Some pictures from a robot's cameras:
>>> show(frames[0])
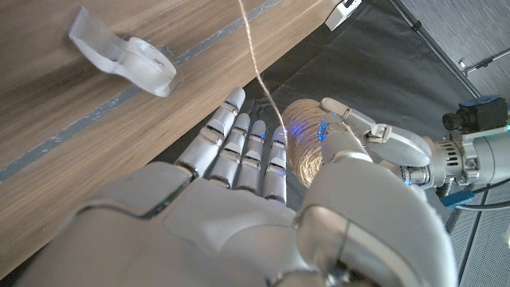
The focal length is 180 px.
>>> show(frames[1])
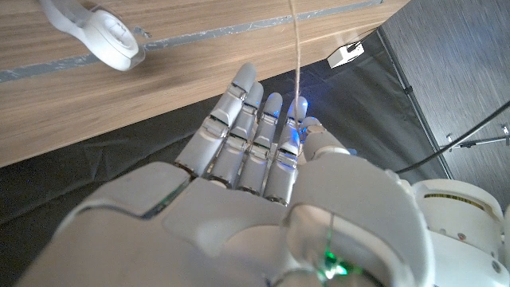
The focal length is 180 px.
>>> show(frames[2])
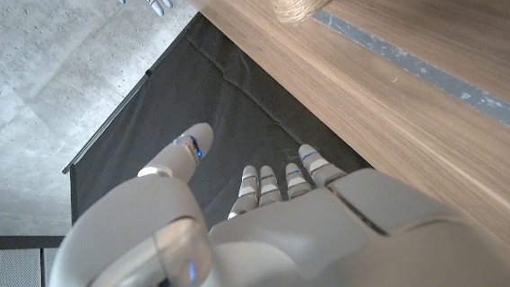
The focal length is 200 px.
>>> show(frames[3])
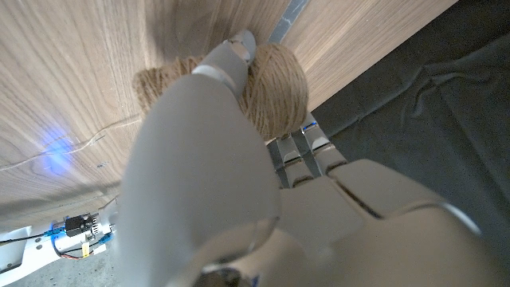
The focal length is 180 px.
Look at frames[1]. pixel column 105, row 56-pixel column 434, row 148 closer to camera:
pixel column 105, row 56
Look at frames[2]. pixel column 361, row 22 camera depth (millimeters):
230
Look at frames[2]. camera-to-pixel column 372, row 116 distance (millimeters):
323
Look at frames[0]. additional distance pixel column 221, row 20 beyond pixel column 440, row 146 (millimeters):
46
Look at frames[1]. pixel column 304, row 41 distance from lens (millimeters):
505
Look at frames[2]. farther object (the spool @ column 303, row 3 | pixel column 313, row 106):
pixel column 313, row 106
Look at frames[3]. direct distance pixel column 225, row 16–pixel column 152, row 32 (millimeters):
63
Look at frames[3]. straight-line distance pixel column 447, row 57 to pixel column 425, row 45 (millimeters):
37
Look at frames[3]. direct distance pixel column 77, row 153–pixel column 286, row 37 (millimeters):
349
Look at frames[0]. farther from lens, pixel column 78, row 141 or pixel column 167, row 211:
pixel column 78, row 141
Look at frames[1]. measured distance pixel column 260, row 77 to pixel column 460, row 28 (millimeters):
1818
